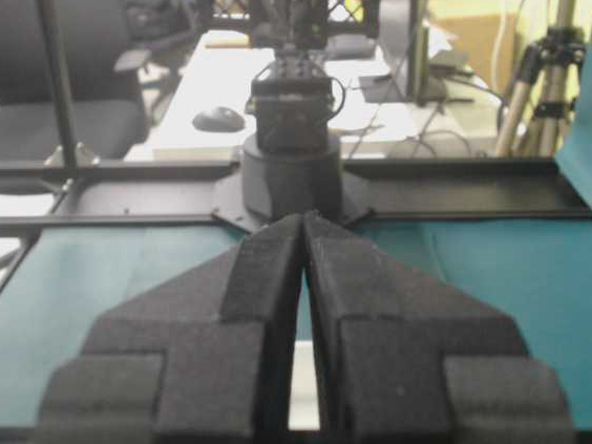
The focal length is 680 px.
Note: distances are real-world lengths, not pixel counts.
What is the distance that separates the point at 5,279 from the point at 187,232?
0.668 ft

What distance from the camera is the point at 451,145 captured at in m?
1.161

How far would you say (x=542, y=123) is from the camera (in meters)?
1.080

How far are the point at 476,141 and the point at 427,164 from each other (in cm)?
25.6

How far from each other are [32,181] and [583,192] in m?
0.739

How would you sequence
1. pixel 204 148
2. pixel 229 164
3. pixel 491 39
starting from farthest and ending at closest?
pixel 491 39
pixel 204 148
pixel 229 164

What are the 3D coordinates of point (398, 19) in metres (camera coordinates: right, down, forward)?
(0.189, -0.375, 1.263)

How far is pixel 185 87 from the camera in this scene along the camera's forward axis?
1.459m

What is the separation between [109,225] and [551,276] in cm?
50.6

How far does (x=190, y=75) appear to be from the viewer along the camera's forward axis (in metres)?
1.534

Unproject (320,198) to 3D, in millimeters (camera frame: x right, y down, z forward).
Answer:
(28, -27, 787)

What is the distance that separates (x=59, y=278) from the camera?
2.359 feet

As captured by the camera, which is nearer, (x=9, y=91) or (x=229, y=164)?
(x=229, y=164)

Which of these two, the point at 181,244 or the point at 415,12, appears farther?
the point at 415,12

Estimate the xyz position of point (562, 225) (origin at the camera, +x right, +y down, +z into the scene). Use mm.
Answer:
(320, 4, 823)

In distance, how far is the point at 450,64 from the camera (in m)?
1.470

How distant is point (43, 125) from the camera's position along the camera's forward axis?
1.875 m

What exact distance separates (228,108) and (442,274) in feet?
2.105

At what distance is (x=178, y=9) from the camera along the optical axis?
3.072 metres

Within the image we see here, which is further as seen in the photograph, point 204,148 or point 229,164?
point 204,148

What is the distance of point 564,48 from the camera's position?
3.265 ft

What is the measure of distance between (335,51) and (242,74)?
0.767 feet

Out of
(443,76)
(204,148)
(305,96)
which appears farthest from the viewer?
(443,76)
